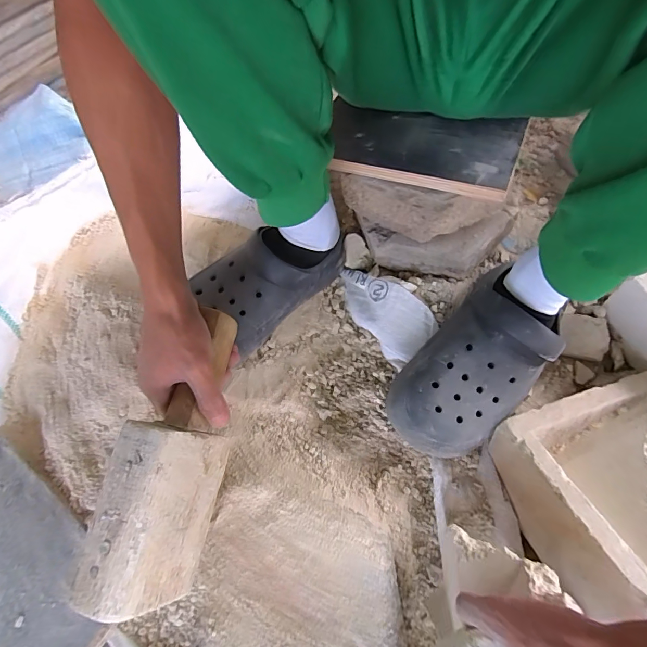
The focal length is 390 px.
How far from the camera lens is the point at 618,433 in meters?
0.40

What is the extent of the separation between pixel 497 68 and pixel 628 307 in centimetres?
30.9

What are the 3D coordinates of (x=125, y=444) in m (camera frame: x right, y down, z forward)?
(-0.158, 0.097, 0.313)

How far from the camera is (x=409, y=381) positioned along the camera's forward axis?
414 millimetres

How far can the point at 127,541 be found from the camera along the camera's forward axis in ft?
0.94

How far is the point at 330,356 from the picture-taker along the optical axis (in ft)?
1.68

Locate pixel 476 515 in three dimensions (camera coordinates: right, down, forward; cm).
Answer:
(16.3, 20.4, 41.6)

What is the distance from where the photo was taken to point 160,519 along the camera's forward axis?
0.31m

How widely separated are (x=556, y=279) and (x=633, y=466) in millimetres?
197

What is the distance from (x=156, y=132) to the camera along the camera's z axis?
1.077 feet

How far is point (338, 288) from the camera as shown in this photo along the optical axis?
0.55 m

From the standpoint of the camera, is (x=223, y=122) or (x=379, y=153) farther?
(x=379, y=153)

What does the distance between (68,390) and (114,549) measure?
9.94 inches

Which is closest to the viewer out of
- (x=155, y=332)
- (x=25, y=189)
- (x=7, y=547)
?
(x=155, y=332)

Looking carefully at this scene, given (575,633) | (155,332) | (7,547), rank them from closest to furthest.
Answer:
(575,633)
(155,332)
(7,547)

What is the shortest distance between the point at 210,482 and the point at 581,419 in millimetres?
377

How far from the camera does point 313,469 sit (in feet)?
1.40

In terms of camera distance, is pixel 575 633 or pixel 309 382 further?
pixel 309 382

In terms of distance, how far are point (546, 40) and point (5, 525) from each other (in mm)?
673

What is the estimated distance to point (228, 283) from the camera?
0.45m

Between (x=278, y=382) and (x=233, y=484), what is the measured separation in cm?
12.4

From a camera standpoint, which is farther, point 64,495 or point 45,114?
point 45,114

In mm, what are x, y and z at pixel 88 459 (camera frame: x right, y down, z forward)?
(-261, 152, 435)
